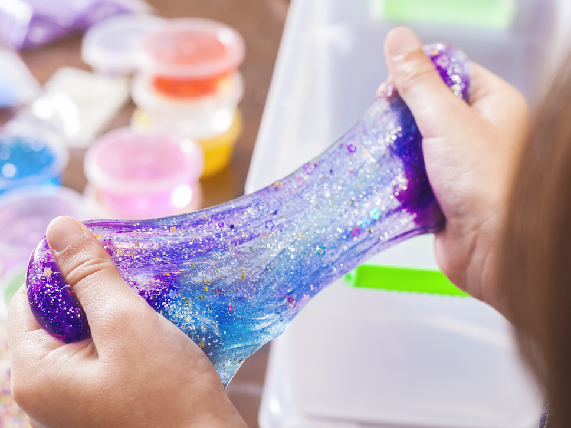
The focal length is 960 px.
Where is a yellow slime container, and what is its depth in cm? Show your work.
Pixel: (208, 145)
Edges: (132, 120), (232, 149)
Apparent size = sqrt((232 - 132)^2 + (149 - 120)^2) = 104 px
Real size: about 6.7 cm
Distance from the camera = focal length * real size / apparent size = 960 * 6.7 / 104 = 61.8 cm
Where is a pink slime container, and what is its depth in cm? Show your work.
Pixel: (144, 173)
Edges: (85, 170), (201, 175)
Apparent size = sqrt((201 - 85)^2 + (175 - 170)^2) = 116 px
Real size: about 7.0 cm
Distance from the camera = focal length * real size / apparent size = 960 * 7.0 / 116 = 57.9 cm
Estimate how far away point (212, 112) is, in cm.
62.3
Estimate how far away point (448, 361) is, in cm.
49.0
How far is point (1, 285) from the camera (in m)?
0.530
